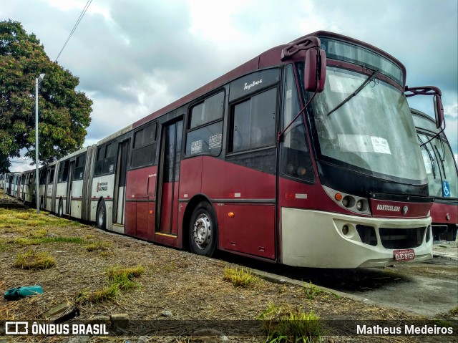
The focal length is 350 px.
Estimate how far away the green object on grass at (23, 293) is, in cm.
311.5
